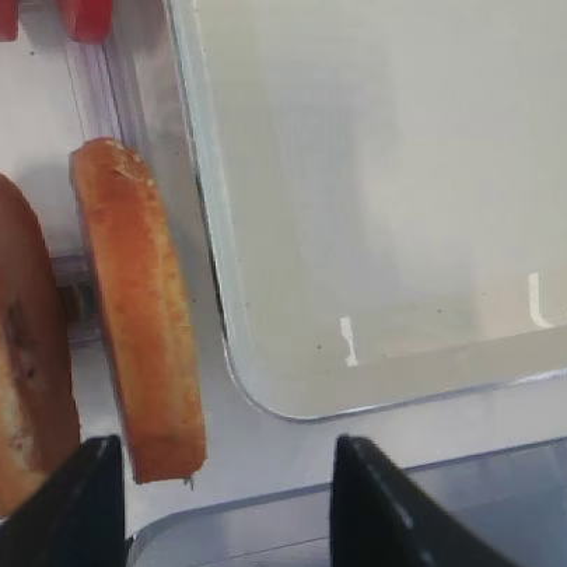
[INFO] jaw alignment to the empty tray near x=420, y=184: Right 0.072 m, then up 0.019 m
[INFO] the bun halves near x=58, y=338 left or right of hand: Left
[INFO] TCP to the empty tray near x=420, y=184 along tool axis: 0.148 m
